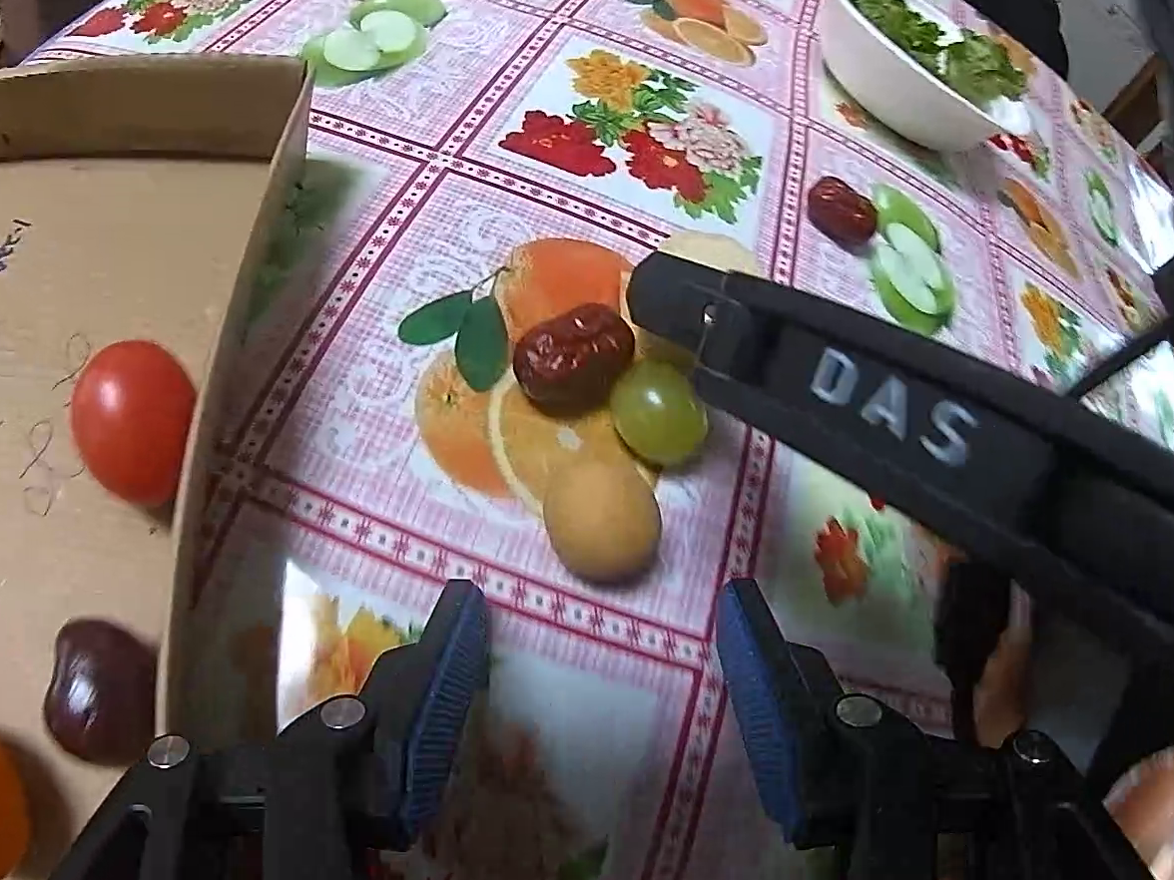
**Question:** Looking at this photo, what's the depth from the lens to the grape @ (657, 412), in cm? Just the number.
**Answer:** 14.8

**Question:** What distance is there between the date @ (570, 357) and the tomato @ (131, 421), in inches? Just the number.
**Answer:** 3.9

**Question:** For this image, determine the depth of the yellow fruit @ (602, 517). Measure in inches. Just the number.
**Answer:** 5.1

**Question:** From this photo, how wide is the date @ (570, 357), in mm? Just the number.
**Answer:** 31

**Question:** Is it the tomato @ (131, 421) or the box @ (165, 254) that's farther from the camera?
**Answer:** box

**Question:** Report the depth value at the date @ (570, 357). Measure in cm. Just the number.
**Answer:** 14.5

